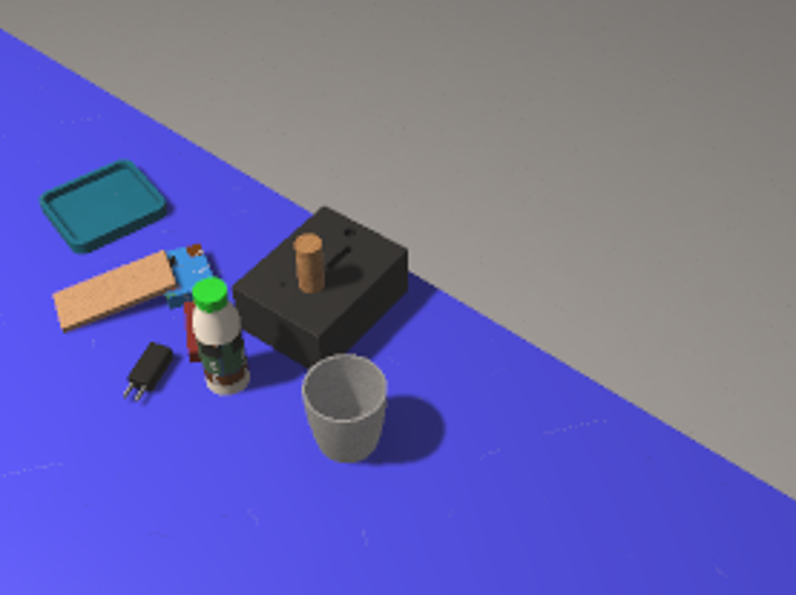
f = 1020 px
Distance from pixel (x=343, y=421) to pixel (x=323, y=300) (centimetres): 15
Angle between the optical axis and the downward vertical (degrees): 42
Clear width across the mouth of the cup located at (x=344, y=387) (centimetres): 7
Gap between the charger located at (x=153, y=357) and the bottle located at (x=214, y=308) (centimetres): 4
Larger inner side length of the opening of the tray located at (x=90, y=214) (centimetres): 10
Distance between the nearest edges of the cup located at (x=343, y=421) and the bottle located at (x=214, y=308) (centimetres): 8
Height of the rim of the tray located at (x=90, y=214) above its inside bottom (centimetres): 1
